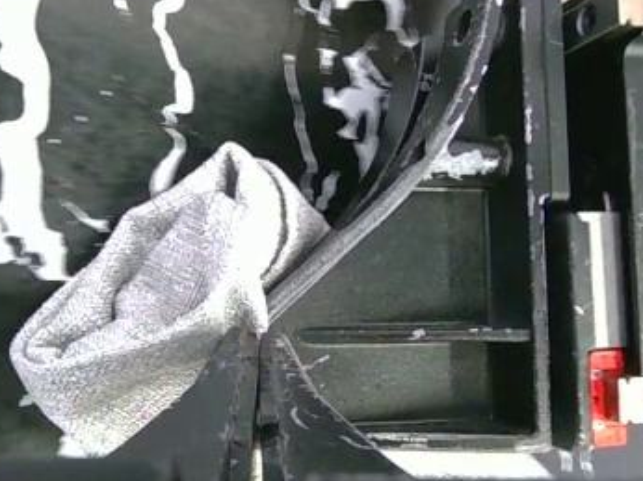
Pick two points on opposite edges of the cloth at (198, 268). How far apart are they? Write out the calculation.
Actual span ≈ 7.1 cm
Edge pixels: (31, 402), (299, 189)
Span in pixels = √((299 - 31)² + (402 - 189)²) = 342 px
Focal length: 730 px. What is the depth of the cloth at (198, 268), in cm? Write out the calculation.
Distance = focal length · actual span / span in pixels = 730 · 7.1 / 342 = 15.2 cm
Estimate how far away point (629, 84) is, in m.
0.147
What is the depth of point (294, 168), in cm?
19.6
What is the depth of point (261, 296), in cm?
14.4
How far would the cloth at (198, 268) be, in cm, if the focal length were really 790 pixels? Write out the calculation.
Distance = focal length · actual span / span in pixels = 790 · 7.1 / 342 = 16.4 cm
